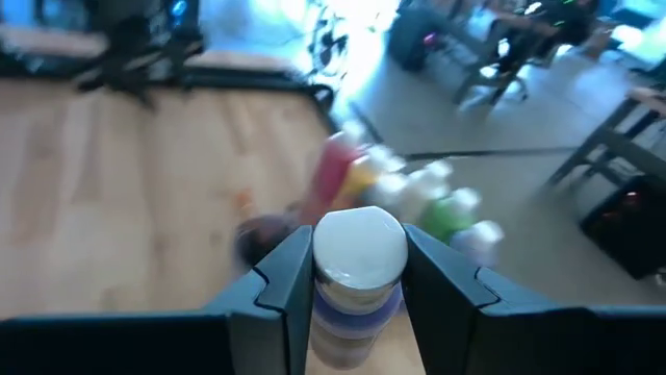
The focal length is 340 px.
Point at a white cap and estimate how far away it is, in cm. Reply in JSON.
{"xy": [465, 198], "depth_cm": 39.3}
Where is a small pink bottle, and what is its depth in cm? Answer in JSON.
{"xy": [340, 152], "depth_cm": 43.1}
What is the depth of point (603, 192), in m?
2.840
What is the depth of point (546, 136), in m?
3.357
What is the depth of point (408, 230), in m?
0.101
